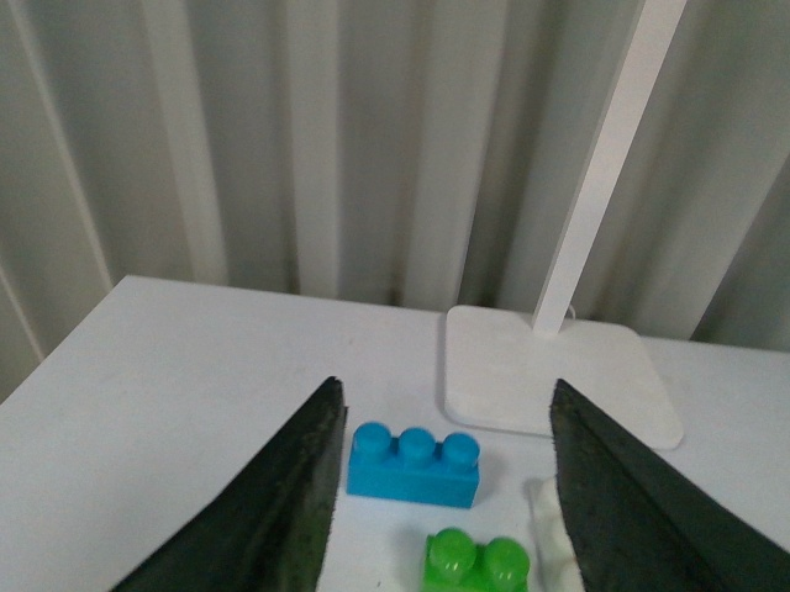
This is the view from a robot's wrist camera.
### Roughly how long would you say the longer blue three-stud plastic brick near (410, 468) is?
It's about 9.3 centimetres long.

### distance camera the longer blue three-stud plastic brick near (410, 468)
It's about 35.3 centimetres away.

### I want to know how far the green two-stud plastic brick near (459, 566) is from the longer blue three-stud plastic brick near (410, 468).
They're about 8.1 centimetres apart.

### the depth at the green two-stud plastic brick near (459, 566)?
Somewhere near 28.5 centimetres.

